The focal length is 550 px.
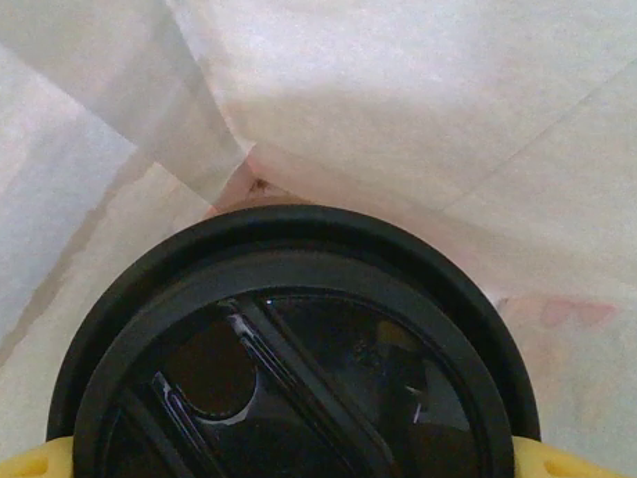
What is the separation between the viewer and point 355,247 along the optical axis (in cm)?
9.2

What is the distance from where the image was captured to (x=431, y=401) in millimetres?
82

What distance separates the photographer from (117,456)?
0.078 metres

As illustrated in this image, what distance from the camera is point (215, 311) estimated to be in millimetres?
80

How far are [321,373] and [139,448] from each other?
30 mm

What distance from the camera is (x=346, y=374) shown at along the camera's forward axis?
0.082m

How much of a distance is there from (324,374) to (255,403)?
0.012 meters

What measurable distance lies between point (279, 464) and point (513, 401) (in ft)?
0.132

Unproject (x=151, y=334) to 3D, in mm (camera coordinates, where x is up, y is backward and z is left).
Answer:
(-14, -78, 25)

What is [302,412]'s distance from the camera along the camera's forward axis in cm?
8.1

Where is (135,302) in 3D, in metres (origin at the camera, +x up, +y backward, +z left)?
(-0.011, -0.090, 0.031)

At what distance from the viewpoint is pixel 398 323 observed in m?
0.082

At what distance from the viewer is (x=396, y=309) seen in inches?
3.20

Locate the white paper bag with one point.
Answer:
(445,92)
